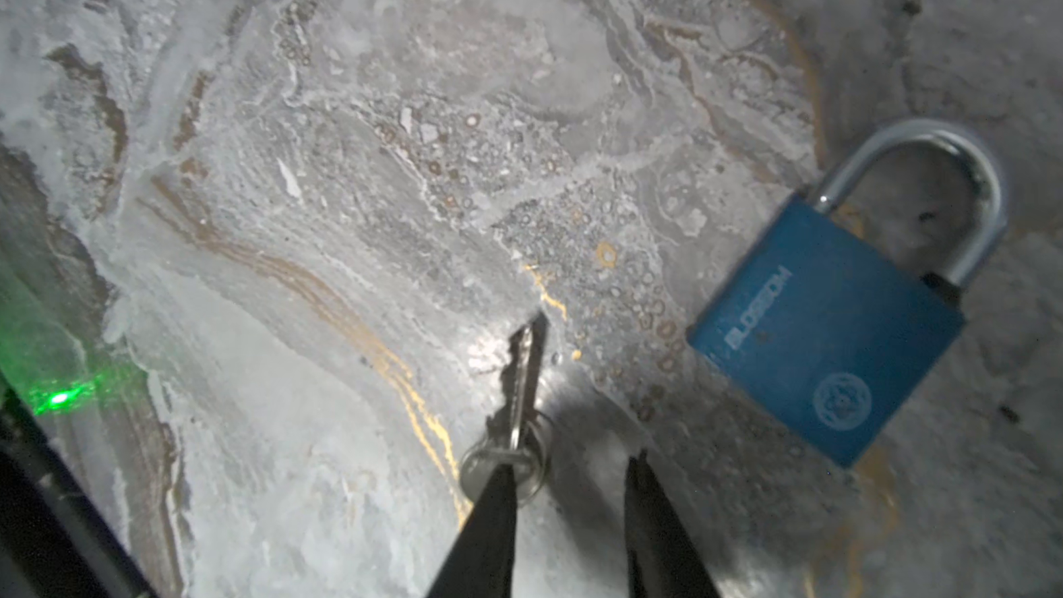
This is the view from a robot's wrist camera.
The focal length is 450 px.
What's the overall length of the blue metal padlock at 825,331? About 6.4 cm.
Based on this photo, what's the distance between the key at 515,443 and the blue metal padlock at 825,331? About 7.2 cm.
Distance of the key at 515,443 from the lens? About 10.8 cm.
